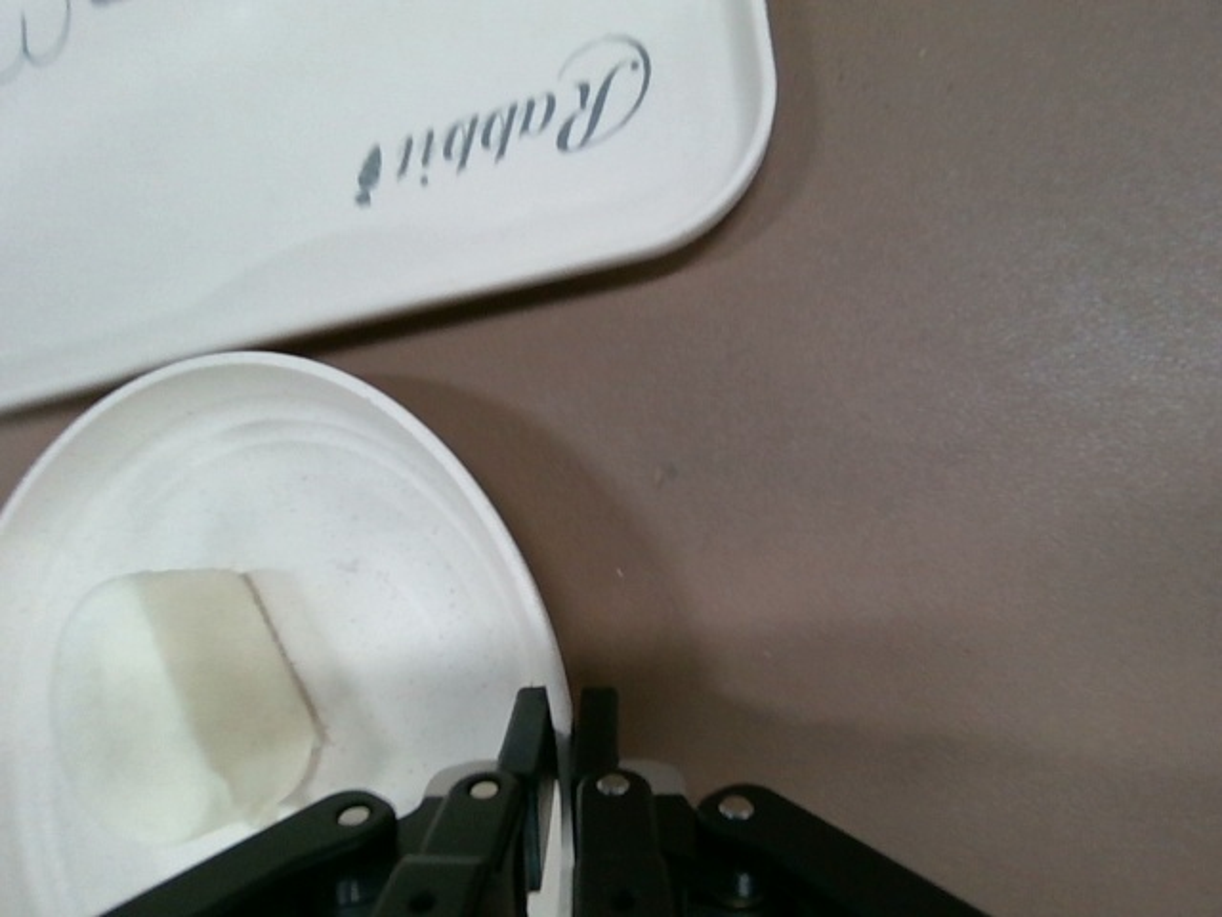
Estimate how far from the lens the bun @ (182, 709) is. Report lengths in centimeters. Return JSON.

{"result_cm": 17.6}

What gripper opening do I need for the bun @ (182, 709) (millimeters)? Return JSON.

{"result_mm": 63}

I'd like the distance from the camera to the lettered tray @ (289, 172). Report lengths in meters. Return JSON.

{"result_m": 0.212}

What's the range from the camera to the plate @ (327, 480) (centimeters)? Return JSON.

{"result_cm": 19.0}

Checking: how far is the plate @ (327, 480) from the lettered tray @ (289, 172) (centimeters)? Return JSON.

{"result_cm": 9.4}

